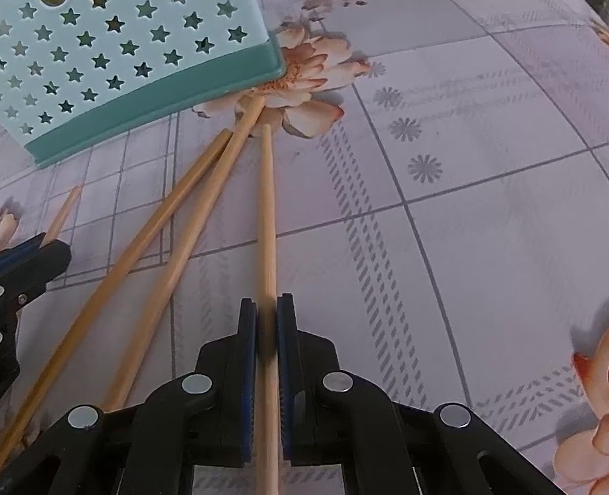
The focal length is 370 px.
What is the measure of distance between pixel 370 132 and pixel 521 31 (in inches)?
5.59

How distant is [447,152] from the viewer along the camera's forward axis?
0.498 ft

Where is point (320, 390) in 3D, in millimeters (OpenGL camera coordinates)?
(4, -31, -78)

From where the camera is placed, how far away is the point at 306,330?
0.128 meters

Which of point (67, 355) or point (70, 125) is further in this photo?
point (70, 125)

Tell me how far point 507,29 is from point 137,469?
0.274 m

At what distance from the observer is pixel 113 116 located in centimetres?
19.4

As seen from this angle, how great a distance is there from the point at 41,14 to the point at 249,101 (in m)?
0.126

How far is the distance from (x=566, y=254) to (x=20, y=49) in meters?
0.277

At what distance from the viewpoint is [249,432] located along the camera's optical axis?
69 millimetres

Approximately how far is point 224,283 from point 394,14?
0.669 feet

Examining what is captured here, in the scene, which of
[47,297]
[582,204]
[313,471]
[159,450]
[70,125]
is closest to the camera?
[159,450]

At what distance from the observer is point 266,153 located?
0.168 meters

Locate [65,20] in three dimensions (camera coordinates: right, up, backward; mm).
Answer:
(-118, 113, -134)

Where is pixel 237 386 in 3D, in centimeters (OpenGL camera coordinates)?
(-1.4, -3.1, -7.9)

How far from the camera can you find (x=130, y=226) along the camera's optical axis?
0.167m

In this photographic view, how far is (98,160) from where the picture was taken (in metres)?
0.196

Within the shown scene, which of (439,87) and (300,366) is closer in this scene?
(300,366)

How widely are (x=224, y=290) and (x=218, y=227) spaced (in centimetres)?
3.0

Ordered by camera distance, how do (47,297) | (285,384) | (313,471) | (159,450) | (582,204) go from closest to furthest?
1. (159,450)
2. (285,384)
3. (313,471)
4. (582,204)
5. (47,297)

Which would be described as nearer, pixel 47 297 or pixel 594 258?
pixel 594 258

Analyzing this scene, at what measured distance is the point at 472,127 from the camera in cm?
15.6

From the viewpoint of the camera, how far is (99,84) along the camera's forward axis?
0.571 ft
